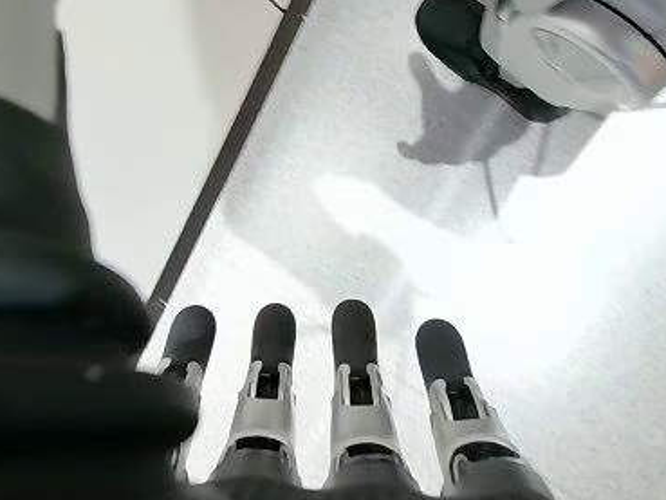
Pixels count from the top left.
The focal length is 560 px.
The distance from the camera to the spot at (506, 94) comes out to 59 cm.
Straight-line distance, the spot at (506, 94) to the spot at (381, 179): 15 cm.
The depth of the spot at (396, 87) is 61 cm.
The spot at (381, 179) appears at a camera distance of 62 cm.
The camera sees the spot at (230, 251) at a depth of 65 cm.
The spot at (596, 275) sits 61 cm from the camera.
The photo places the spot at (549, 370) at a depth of 63 cm.
